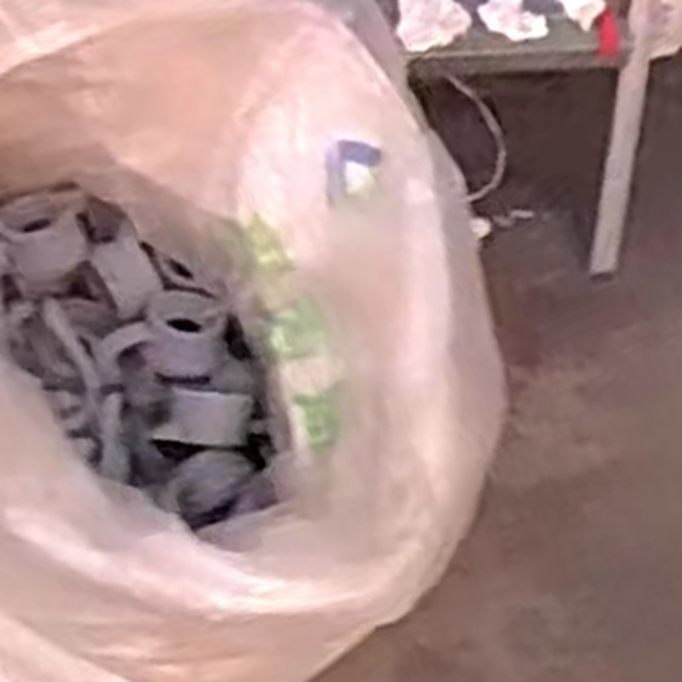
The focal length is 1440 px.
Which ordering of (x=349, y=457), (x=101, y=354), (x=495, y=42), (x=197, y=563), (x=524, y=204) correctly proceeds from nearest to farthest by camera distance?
(x=197, y=563) < (x=349, y=457) < (x=101, y=354) < (x=495, y=42) < (x=524, y=204)

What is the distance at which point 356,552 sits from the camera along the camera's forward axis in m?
1.14

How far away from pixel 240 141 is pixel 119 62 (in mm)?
154

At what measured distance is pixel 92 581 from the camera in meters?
1.07

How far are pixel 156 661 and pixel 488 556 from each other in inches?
21.67

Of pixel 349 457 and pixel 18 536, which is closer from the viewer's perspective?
pixel 18 536

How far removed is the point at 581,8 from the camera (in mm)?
1720

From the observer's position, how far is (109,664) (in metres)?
1.17

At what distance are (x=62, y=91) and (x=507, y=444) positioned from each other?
0.66 m

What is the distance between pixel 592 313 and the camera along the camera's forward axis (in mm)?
1910

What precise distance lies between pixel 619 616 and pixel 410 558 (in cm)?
54.7

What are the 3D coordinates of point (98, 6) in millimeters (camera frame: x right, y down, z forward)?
(-237, -325, 1422)

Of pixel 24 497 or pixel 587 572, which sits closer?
pixel 24 497

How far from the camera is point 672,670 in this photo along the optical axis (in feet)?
5.21

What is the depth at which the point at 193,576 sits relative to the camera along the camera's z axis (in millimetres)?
1059

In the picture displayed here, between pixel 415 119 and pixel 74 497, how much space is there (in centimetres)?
54.0

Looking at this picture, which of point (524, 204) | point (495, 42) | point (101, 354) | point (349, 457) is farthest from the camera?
point (524, 204)

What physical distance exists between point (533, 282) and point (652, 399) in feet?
0.76

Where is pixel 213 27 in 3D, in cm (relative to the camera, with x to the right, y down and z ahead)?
(-12.7, -30.9, 144.6)

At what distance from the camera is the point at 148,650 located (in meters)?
1.15

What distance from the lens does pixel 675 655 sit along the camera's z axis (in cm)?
159.9

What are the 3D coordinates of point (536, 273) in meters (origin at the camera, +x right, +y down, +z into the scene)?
(0.263, -0.090, 1.952)

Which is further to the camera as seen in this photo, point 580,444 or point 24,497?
point 580,444
